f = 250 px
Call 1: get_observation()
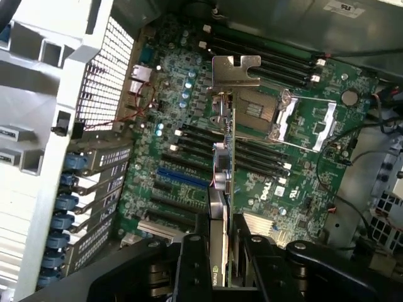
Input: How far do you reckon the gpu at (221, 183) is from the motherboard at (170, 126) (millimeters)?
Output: 197 mm
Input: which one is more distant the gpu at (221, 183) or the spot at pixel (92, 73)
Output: the spot at pixel (92, 73)
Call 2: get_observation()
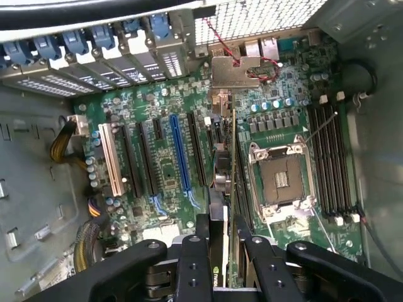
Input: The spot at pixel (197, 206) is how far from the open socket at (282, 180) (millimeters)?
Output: 109 mm
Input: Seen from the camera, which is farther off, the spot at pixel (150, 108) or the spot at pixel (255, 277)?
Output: the spot at pixel (150, 108)
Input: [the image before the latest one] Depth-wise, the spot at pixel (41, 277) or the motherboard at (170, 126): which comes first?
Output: the spot at pixel (41, 277)
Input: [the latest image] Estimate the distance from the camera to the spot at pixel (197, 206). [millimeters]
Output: 304 mm
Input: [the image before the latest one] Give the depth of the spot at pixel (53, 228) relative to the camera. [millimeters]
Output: 230 mm
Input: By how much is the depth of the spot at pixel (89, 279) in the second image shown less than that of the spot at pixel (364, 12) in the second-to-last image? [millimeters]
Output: 128 mm
